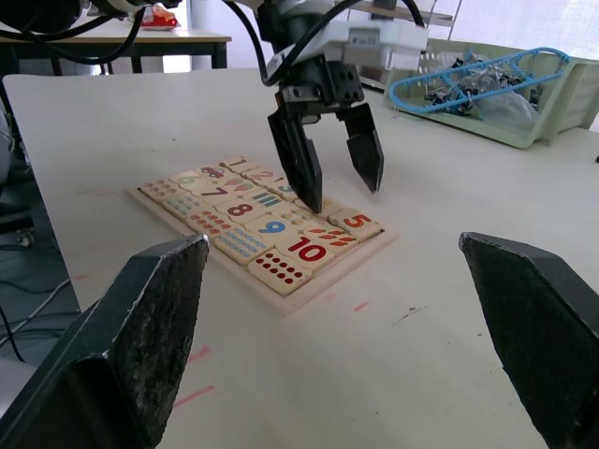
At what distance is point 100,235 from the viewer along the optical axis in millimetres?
262

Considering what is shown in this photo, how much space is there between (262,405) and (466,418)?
0.090 m

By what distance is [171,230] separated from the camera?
0.270 metres

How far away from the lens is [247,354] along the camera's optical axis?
0.183 m

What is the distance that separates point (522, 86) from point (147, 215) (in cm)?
60.2

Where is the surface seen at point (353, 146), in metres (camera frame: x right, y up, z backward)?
(0.047, 0.068, -0.320)

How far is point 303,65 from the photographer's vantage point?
25.2 cm

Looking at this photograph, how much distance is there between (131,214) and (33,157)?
17.6 centimetres

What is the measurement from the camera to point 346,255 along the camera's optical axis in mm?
257

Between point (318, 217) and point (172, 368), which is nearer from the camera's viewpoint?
point (172, 368)

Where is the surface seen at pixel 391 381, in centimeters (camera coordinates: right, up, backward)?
(4.4, -7.5, -17.5)

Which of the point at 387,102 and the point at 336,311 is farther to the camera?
the point at 387,102

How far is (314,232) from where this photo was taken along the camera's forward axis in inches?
10.86

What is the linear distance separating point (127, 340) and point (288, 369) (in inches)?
5.15

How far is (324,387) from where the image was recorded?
17.0cm

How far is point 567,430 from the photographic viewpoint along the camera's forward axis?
64 mm

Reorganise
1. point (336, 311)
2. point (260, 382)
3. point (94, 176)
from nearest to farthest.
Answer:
point (260, 382) → point (336, 311) → point (94, 176)

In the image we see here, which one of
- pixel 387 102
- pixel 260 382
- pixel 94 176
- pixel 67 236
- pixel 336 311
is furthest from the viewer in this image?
pixel 387 102

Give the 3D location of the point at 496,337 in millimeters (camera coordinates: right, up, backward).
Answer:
(46, -26, -85)

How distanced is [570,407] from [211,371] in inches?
5.77

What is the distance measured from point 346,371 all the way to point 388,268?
91 mm

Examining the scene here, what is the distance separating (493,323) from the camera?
86mm

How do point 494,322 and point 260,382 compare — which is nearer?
point 494,322
